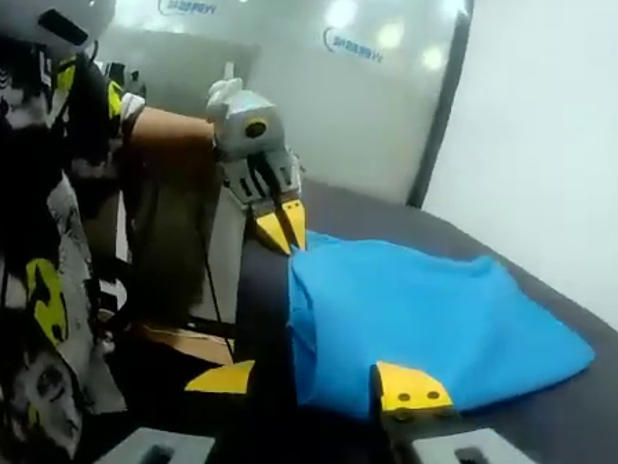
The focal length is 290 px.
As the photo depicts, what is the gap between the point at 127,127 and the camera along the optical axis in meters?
0.375

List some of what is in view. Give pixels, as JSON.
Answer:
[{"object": "glass partition", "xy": [294, 39]}, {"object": "blue cloth", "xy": [432, 322]}]

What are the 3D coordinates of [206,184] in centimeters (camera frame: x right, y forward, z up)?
(-39.0, 104.9, 18.0)

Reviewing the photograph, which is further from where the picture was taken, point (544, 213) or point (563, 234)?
point (544, 213)

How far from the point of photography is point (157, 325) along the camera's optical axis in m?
1.132

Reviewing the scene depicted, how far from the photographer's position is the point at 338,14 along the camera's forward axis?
875 millimetres

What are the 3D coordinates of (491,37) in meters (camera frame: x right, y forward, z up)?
(0.710, 0.786, 0.766)

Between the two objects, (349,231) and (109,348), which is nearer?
(109,348)

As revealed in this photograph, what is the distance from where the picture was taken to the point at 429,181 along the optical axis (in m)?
1.129

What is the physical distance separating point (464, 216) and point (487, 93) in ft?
1.548

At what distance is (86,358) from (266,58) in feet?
3.376

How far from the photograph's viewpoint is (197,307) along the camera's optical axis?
3.960 ft

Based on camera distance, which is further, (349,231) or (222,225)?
(222,225)

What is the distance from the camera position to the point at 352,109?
102.9 cm

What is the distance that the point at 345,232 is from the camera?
429 millimetres

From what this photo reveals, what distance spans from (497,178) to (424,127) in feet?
1.431

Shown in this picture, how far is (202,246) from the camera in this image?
1.125 metres

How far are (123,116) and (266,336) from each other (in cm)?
41.0
